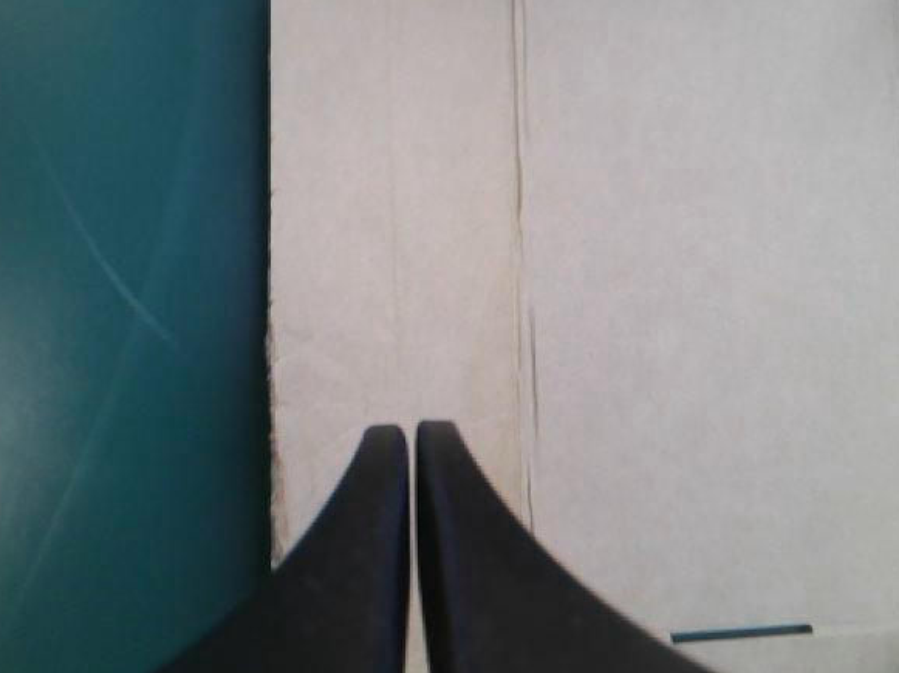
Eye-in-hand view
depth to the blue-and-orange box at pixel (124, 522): no blue-and-orange box in this image
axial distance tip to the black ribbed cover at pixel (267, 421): no black ribbed cover visible
smooth teal-green table cover position in the image: (71, 333)
box (x, y): (658, 286)
